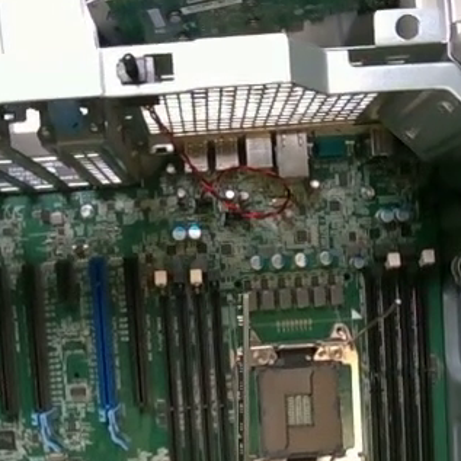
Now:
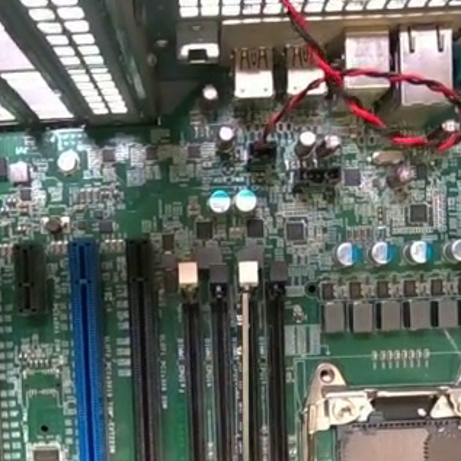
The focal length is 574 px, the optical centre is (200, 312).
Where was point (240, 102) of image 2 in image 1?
[189, 172]
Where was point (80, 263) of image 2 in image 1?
[96, 273]
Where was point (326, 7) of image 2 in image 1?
[231, 126]
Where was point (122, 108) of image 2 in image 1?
[118, 179]
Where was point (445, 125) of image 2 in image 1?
[312, 183]
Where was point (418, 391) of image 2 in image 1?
[304, 344]
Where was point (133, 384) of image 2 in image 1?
[130, 346]
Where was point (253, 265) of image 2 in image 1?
[199, 271]
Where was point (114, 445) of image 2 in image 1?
[119, 383]
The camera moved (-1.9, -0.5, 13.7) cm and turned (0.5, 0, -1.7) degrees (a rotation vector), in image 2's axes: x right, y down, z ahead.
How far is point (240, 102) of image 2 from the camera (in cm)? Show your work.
Match in image 1: (189, 172)
Lens distortion: small
Corrected for the turn = (189, 172) rotated by (-0.5, 0, 1.7) degrees = (193, 177)
Parallax in y = 177 − 102 = 75 px
Pixels from centre = 177 − 312 = -135 px
Depth = (focal length × move down − pixels from centre × move ahead) ÷ parallax = (574 × (-0.5) − (-135) × 13.7) ÷ 75 = (-287 − (-1849.5)) ÷ 75 = 1562.5 ÷ 75 = 20.8 cm
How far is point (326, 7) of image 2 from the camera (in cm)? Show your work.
Match in image 1: (231, 126)
Lens distortion: small
Corrected for the turn = (231, 126) rotated by (-0.5, 0, 1.7) degrees = (236, 133)
Parallax in y = 133 − 7 = 126 px
Pixels from centre = 133 − 312 = -179 px
Depth = (focal length × move down − pixels from centre × move ahead) ÷ parallax = (574 × (-0.5) − (-179) × 13.7) ÷ 126 = (-287 − (-2452.3)) ÷ 126 = 2165.3 ÷ 126 = 17.2 cm
